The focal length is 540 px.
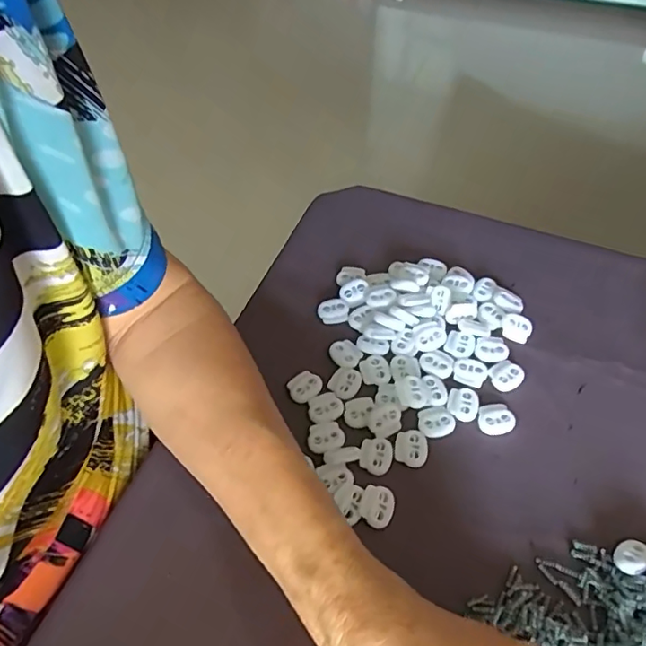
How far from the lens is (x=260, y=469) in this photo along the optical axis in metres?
0.263

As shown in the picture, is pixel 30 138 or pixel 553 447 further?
pixel 553 447

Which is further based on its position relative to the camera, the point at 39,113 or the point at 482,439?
the point at 482,439

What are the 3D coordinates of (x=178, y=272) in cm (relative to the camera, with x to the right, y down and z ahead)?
(-8.8, -3.1, 33.4)

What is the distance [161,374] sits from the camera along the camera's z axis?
12.05 inches

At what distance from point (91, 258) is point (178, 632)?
19.4 cm

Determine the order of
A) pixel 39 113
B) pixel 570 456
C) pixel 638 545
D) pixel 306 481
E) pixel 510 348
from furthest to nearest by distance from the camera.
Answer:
pixel 510 348
pixel 570 456
pixel 638 545
pixel 306 481
pixel 39 113

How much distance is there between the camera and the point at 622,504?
0.304 m

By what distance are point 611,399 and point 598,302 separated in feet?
0.249

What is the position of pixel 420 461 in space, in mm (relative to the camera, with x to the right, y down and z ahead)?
(57, 81, 318)

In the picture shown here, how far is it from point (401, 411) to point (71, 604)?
0.211 m

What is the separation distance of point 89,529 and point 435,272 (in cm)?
28.3

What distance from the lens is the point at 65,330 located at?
0.275m

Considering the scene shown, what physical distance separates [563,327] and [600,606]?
17.7 cm

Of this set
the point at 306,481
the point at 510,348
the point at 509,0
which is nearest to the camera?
the point at 306,481

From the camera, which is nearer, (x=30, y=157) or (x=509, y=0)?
(x=30, y=157)

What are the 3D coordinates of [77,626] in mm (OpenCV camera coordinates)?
(-128, 159, 289)

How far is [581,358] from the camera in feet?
1.187

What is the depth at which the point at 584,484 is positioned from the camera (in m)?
0.312

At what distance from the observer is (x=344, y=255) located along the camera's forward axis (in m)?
0.419

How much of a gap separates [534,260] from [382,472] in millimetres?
214

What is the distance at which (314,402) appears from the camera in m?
0.342

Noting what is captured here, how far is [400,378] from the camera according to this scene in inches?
13.65
